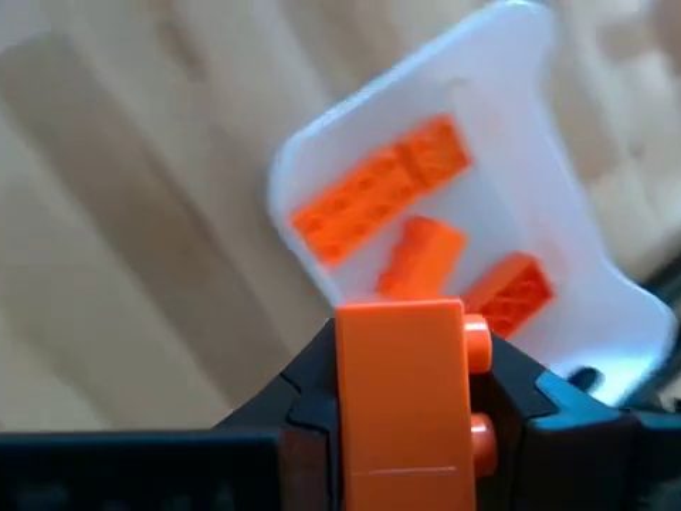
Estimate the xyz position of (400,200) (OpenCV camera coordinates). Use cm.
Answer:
(3.1, -2.8, 23.6)

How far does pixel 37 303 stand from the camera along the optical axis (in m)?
0.215

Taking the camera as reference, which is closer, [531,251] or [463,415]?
[463,415]

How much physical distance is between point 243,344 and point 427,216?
0.127 meters

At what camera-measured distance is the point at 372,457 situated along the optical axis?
0.226 feet

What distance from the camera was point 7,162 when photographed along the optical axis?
0.203m

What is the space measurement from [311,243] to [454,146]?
0.092 meters

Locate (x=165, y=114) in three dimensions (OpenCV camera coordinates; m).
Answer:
(-0.082, -0.067, 0.219)

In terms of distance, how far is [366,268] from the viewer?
0.262m

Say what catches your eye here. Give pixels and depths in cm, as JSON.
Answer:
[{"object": "orange block", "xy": [400, 354], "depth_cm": 7.1}]

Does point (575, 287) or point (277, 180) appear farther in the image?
point (575, 287)

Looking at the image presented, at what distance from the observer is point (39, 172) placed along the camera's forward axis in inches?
8.17

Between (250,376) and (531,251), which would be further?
(531,251)

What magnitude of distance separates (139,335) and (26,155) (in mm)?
96

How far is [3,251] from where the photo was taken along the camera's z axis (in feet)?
0.683

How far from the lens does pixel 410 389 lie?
70 millimetres

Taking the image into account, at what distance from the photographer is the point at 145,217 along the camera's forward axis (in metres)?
0.224

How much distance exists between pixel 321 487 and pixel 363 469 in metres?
0.010
